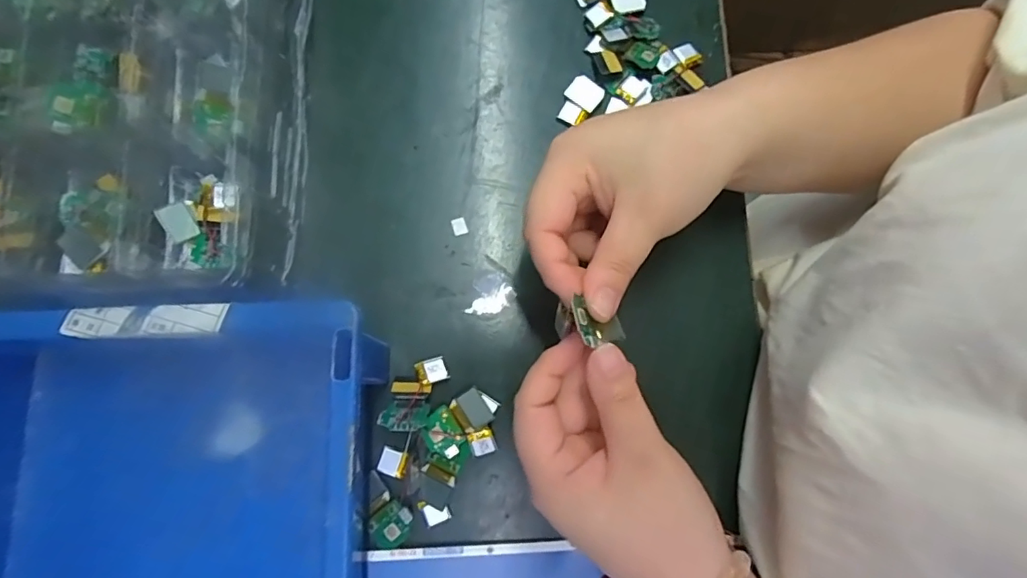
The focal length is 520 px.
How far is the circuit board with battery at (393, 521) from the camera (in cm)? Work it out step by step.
Edges: (391, 500), (391, 548)
True size ~ 2.6 cm
Size in pixels = 548 - 500 = 48 px
Distance from the camera = focal length * true size / size in pixels = 520 * 2.6 / 48 = 28.2 cm
